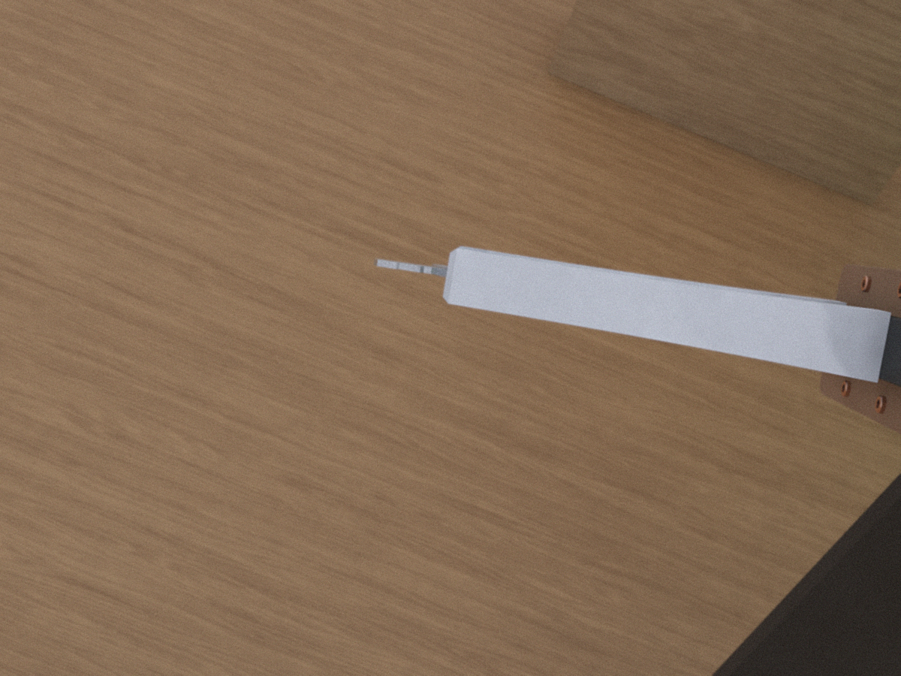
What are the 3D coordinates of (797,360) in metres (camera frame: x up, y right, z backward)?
(-0.006, 0.093, -0.336)

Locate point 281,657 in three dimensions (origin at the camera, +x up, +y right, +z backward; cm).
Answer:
(-37.0, -19.5, -145.9)

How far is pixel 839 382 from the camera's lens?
39.0 cm

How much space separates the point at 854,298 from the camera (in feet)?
1.273

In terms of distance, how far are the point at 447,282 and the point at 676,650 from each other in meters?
1.362

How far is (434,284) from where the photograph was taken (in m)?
1.919

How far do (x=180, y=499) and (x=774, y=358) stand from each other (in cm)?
130.6

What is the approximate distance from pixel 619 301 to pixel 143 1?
2006 mm

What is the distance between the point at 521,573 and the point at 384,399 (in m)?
0.311

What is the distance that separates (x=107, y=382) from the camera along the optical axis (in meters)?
1.642

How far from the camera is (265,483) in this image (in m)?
1.606

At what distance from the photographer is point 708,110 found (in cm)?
231.4

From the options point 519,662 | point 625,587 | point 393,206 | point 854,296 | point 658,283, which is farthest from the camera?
point 393,206

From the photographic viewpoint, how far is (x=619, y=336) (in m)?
1.954

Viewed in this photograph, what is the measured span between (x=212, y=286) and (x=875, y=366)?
153.3 cm

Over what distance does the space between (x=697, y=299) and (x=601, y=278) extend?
0.026 metres

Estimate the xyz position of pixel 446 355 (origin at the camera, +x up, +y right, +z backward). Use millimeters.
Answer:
(-26, -6, -1831)

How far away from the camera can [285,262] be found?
186.5 centimetres

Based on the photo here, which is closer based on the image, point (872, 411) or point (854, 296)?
point (872, 411)

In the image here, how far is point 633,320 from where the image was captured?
33.9 cm

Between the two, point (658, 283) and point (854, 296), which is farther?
point (854, 296)

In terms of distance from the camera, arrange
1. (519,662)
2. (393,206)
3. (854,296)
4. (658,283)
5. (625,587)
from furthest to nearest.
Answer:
(393,206) → (625,587) → (519,662) → (854,296) → (658,283)
